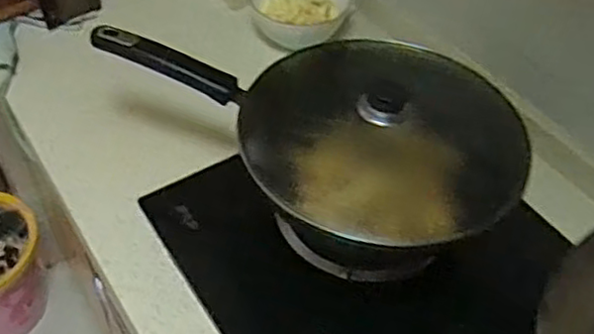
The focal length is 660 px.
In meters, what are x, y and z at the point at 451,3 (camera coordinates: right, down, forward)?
(0.250, -0.264, 1.062)

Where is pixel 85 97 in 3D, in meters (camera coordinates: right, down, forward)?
(-0.325, -0.106, 0.998)

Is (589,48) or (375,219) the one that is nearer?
(375,219)

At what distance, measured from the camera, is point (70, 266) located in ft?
5.302

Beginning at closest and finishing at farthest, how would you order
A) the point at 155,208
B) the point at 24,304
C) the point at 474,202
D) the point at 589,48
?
the point at 474,202 < the point at 155,208 < the point at 589,48 < the point at 24,304

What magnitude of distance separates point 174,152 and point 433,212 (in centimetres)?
41.1

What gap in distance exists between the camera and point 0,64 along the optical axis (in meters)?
0.968

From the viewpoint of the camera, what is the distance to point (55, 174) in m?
0.839

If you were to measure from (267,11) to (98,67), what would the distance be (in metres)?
0.287

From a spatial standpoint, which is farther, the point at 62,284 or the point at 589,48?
the point at 62,284

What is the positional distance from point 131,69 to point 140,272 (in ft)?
1.354

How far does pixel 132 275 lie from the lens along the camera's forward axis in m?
0.753

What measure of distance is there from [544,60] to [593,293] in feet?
1.856

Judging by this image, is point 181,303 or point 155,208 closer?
point 181,303

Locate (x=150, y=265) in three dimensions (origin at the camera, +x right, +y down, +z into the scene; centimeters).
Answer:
(-16.9, 11.3, 76.1)

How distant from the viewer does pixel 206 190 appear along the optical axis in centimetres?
80.9

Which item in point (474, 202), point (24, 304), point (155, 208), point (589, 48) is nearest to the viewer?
point (474, 202)

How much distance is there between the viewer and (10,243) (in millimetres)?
1520

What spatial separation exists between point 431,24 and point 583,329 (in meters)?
0.655

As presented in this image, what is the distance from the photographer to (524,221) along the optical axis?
0.785 m

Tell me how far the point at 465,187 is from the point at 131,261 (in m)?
0.386

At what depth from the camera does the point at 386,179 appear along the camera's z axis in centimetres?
73.0

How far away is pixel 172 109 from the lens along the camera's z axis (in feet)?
3.343
